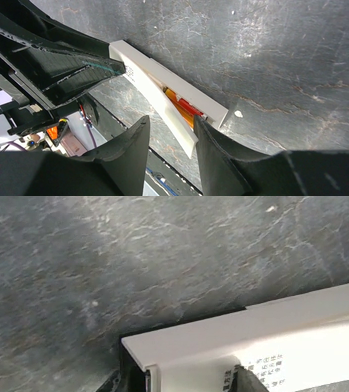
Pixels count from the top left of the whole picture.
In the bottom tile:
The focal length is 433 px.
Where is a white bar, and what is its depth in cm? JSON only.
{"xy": [208, 349], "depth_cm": 13.9}
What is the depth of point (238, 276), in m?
0.16
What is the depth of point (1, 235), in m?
0.11
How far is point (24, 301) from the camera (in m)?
0.12
